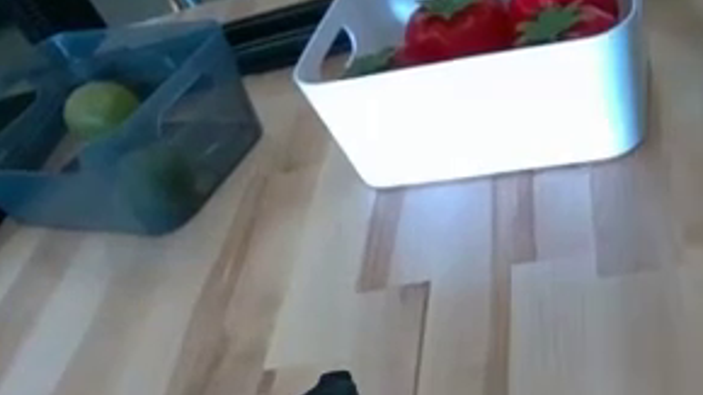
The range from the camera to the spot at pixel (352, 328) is 0.409 m.
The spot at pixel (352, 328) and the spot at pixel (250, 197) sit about 0.165 m from each other.
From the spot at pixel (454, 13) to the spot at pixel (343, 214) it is 0.142 m.
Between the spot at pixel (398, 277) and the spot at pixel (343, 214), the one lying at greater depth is the spot at pixel (343, 214).
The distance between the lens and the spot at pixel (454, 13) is 0.493 m.
